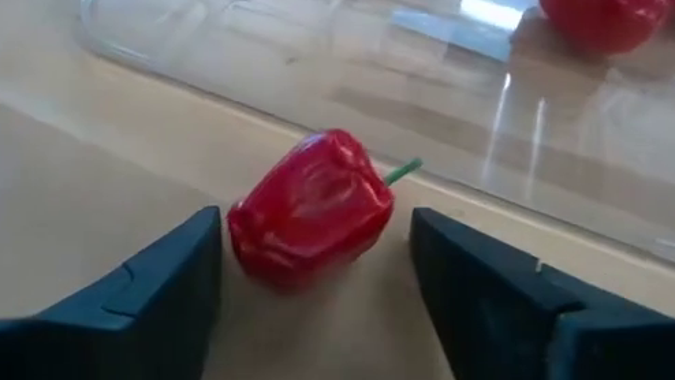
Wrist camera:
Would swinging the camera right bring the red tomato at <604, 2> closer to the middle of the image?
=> yes
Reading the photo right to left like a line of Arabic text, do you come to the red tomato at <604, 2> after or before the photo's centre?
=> before
